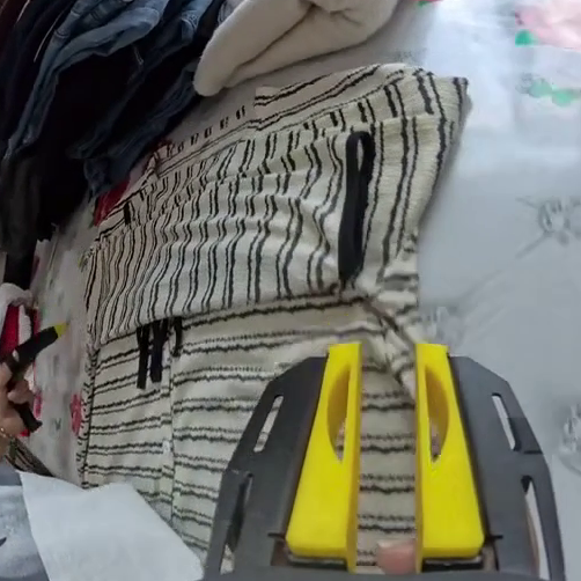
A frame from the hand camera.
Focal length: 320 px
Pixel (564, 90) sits 203mm from the camera.
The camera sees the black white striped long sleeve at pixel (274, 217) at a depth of 300mm.
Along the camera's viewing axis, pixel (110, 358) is 470mm out.
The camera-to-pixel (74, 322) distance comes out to 649mm.
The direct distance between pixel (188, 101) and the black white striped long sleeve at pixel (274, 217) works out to 373mm.
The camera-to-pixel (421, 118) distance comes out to 243mm.
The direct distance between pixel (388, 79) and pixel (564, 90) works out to 170mm.
